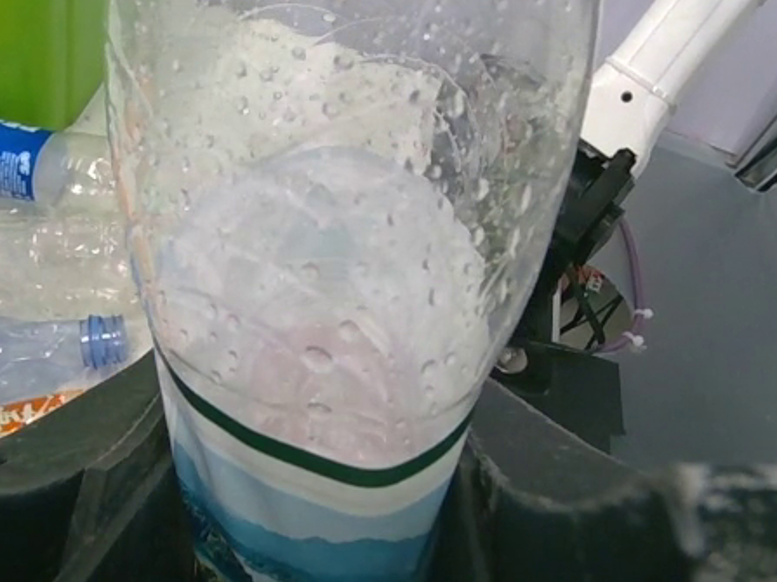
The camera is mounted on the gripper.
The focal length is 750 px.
What is the Euclidean distance from the gripper fingertips to the bottle at pixel 358,158? Tell me briefly.
Answer: Estimated at 0.088 meters.
